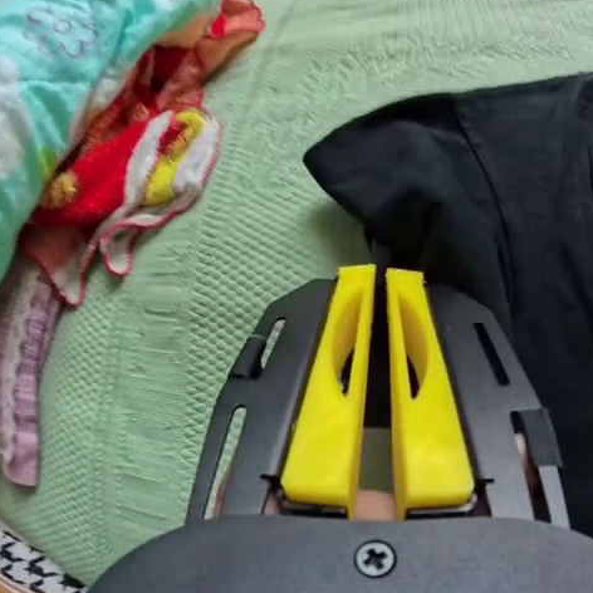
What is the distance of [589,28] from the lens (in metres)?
0.265

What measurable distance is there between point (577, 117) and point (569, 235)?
5.04 inches

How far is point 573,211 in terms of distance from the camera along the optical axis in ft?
0.666

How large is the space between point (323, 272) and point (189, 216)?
14.7 centimetres

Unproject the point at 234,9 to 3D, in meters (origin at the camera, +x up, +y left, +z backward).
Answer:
(0.461, 0.129, -0.468)

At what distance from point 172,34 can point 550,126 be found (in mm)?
418

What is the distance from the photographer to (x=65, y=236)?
32.6cm

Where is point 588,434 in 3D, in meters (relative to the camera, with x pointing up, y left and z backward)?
(-0.096, -0.188, -0.169)

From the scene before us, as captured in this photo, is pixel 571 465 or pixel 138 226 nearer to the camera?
pixel 571 465

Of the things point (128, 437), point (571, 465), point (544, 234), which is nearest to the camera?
point (571, 465)

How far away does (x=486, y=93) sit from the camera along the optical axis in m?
0.255

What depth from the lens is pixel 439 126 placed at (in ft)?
0.835

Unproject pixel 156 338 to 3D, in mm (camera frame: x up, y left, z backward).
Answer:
(-36, 123, -299)

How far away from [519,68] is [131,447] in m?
0.519

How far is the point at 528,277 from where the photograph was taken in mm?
203

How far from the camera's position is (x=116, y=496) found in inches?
10.19

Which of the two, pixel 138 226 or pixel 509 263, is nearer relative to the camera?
pixel 509 263

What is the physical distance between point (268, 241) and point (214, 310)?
7.0 cm

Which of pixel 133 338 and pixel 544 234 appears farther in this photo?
pixel 133 338

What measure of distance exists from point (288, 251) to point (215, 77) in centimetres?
29.7

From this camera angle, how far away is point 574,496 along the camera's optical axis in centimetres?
16.2

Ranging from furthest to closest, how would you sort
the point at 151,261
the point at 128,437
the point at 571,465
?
the point at 151,261 > the point at 128,437 > the point at 571,465

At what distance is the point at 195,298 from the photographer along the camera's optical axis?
294 millimetres
